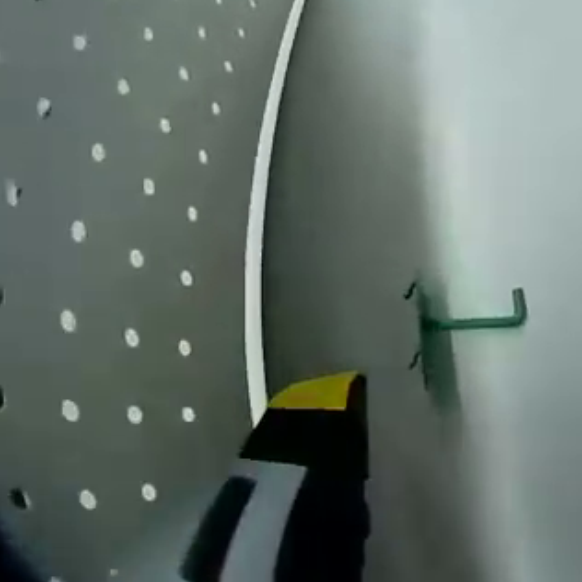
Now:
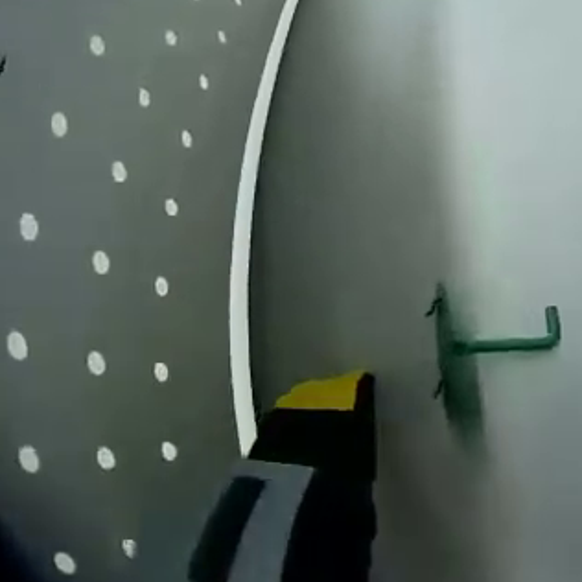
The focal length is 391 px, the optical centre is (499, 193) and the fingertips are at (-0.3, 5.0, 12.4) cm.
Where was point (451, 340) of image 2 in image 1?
[426, 319]
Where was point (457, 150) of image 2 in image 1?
[440, 154]
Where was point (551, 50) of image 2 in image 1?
[530, 55]
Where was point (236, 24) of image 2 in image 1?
[240, 55]
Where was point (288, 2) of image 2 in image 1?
[287, 32]
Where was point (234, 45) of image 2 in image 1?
[240, 74]
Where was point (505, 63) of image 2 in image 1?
[487, 70]
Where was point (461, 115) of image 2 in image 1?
[445, 122]
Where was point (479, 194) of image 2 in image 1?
[457, 192]
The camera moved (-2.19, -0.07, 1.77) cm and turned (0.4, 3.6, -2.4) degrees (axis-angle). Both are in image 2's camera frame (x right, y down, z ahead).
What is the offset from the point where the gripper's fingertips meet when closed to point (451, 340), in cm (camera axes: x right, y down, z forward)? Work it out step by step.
Same point in image 1: (426, 319)
Lens distortion: small
Corrected for the turn = (426, 319) rotated by (-0.4, -3.6, 2.4) degrees = (395, 320)
Disparity in x = 395 − 451 = -56 px
Pixels from centre = 395 − 499 = -104 px
Depth = (focal length × move right − pixels from centre × move ahead) / disparity = (391 × (-2.19) − (-104) × 1.77) / (-56) = (-856.29 − (-184.08)) / (-56) = -672.21 / (-56) = 12.0 cm
Right of the camera ≈ -1.5 cm
Down from the camera ≈ 4.8 cm
Offset = (right, down, depth) − fingertips = (-1.5, 4.8, 12.0) − (-0.3, 5.0, 12.4) = (-1.2, -0.2, -0.4) cm
Between the fingers? yes
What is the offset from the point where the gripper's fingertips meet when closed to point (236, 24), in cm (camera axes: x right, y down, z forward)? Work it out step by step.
Same point in image 1: (240, 55)
Lens distortion: large, but it mostly cancels out here
Corrected for the turn = (240, 55) rotated by (-0.4, -3.6, 2.4) degrees = (210, 40)
Disparity in x = 210 − 236 = -26 px
Pixels from centre = 210 − 499 = -289 px
Depth = (focal length × move right − pixels from centre × move ahead) / disparity = (391 × (-2.19) − (-289) × 1.77) / (-26) = (-856.29 − (-511.53)) / (-26) = -344.76 / (-26) = 13.3 cm
Right of the camera ≈ -11.7 cm
Down from the camera ≈ -7.6 cm
Offset = (right, down, depth) − fingertips = (-11.7, -7.6, 13.3) − (-0.3, 5.0, 12.4) = (-11.4, -12.6, 0.9) cm
Between the fingers? no
